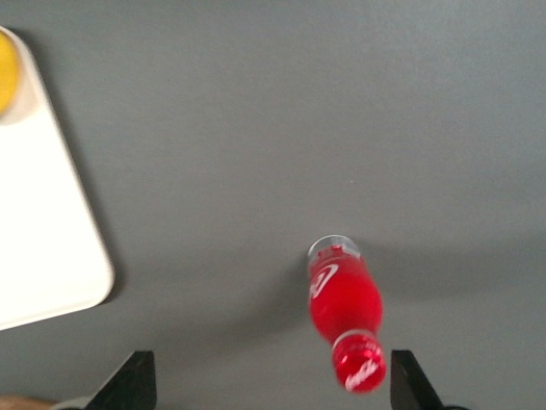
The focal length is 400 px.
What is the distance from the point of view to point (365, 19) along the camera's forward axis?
1.125 ft

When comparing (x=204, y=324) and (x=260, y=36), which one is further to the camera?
(x=204, y=324)

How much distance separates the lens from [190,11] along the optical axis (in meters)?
0.35

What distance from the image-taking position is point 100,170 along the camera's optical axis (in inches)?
14.82

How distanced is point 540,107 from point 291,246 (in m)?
0.26

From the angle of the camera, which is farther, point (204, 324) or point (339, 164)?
point (204, 324)

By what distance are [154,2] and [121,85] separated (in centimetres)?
7.6

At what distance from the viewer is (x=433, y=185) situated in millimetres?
364

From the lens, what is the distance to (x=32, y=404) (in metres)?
0.41

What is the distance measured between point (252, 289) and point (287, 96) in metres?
0.18

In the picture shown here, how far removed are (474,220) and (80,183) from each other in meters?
0.37

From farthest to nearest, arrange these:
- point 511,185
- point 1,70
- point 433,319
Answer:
point 433,319
point 511,185
point 1,70

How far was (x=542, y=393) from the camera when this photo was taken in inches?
15.53

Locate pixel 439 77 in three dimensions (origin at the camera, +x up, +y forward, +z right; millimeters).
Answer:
(112, 348, 146)

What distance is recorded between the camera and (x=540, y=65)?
341mm

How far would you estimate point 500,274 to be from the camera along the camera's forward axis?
1.230ft

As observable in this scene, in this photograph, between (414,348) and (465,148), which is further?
(414,348)

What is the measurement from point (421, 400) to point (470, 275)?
317 mm

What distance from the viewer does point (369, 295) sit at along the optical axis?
262mm

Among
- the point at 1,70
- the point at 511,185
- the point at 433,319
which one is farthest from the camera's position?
the point at 433,319

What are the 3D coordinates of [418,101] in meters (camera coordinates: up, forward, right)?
(0.092, 0.352, 0.129)

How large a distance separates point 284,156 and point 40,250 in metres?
0.25

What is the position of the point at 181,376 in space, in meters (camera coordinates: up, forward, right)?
(-0.176, 0.408, -0.094)
